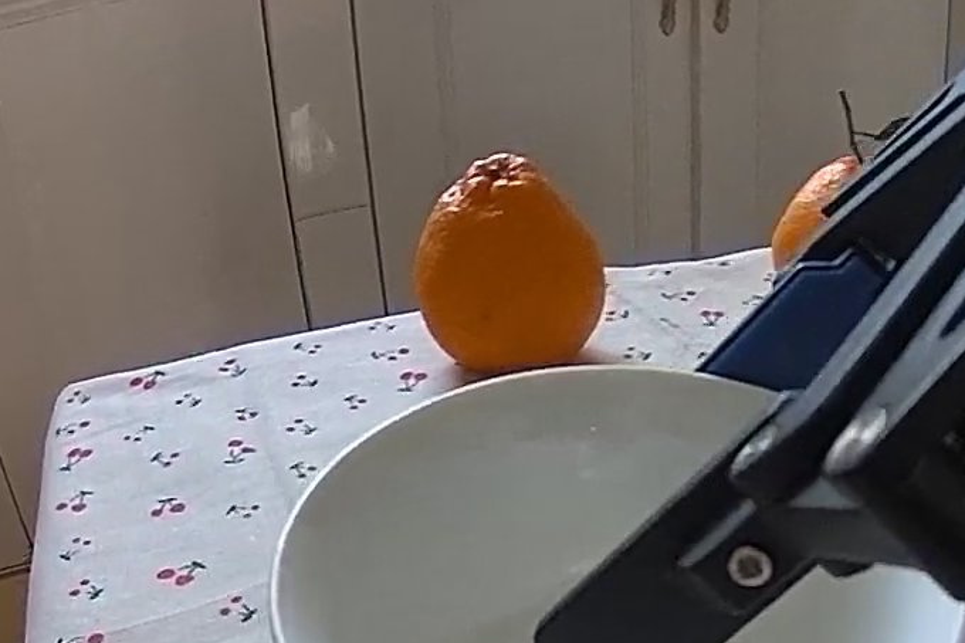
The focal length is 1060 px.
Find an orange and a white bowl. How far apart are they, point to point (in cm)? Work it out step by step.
Orange: at (505, 260), depth ~ 43.0 cm
White bowl: at (419, 568), depth ~ 17.4 cm
Gap in the image plane ~ 9.4 cm
Depth gap = 43.0 - 17.4 = 25.6 cm
Distance = sqrt(gap in the image plane**2 + depth gap**2) = sqrt(9.4**2 + 25.6**2) = 27.3 cm
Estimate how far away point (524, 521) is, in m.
0.189
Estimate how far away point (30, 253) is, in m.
0.935
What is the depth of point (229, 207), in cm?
101.2
